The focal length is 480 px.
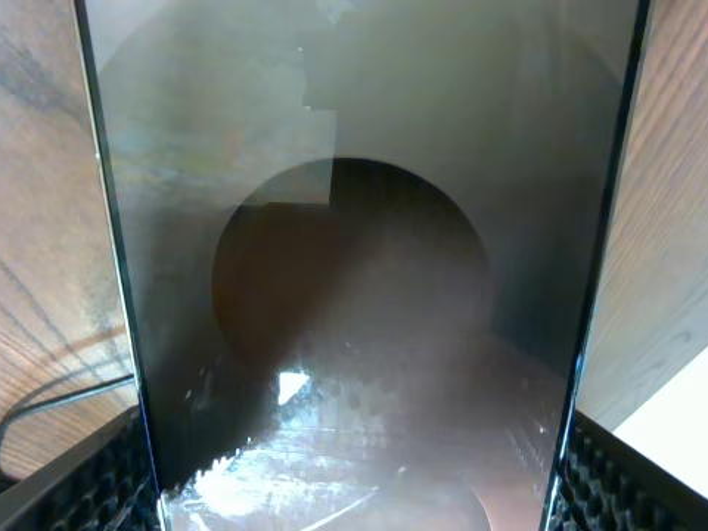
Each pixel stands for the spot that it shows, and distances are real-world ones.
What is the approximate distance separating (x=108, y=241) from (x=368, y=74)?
17.5 cm

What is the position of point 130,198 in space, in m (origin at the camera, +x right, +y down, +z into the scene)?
(-0.034, -0.010, 0.073)

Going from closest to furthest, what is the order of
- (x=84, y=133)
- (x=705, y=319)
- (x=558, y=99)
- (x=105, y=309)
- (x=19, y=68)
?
(x=558, y=99) → (x=19, y=68) → (x=84, y=133) → (x=105, y=309) → (x=705, y=319)

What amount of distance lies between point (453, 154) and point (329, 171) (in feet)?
0.060

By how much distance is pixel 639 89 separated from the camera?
217 mm

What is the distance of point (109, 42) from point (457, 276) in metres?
0.061

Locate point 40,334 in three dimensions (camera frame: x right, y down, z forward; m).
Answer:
(-0.155, 0.034, 0.239)

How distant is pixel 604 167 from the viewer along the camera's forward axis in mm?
69

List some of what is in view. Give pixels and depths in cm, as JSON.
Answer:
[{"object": "phone", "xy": [363, 266], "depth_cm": 7.6}]

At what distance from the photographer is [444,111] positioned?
2.68 inches

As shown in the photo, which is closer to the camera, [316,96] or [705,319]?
[316,96]

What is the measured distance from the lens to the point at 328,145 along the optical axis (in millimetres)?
70

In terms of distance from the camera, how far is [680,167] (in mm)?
274

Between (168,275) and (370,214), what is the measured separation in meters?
0.034

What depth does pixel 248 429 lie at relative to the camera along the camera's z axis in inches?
3.40

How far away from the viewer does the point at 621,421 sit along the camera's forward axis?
0.859 m

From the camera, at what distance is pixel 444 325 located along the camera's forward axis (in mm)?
79

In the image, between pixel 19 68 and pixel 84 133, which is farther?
pixel 84 133
